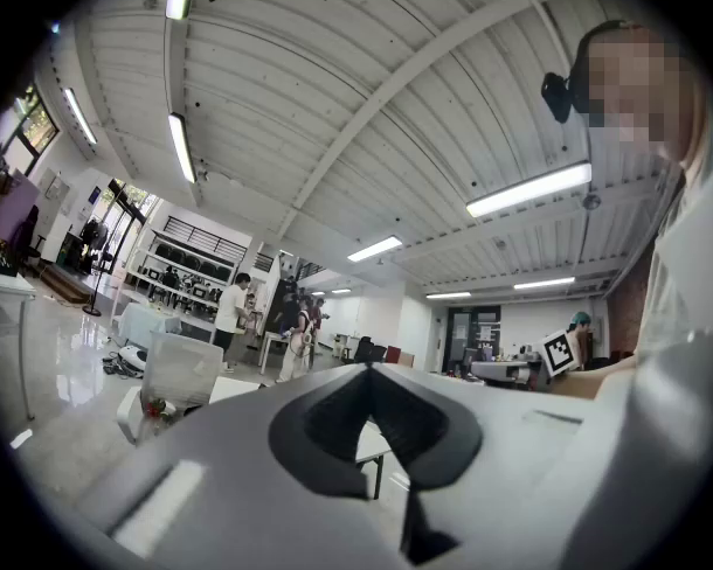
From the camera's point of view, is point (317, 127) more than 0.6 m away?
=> yes
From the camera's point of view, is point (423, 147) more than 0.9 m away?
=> yes
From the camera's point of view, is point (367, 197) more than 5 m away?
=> no
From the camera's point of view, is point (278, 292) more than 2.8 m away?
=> yes
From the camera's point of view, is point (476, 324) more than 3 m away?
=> yes
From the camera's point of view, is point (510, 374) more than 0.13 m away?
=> yes
